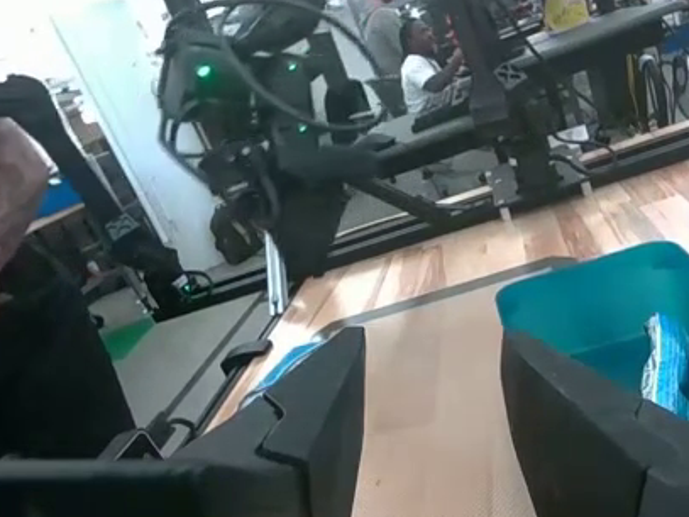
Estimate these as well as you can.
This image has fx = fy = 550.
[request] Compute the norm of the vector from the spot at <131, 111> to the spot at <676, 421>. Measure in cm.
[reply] They're about 386.7 centimeters apart.
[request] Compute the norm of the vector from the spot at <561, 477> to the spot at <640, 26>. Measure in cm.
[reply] They're about 123.5 centimeters apart.
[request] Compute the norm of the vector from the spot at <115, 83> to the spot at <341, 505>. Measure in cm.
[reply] They're about 387.8 centimeters apart.
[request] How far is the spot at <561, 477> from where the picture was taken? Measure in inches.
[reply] 3.0 inches from the camera.
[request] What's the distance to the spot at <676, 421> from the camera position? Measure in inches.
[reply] Roughly 2.6 inches.
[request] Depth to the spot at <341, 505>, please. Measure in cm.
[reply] Roughly 8.0 centimeters from the viewpoint.
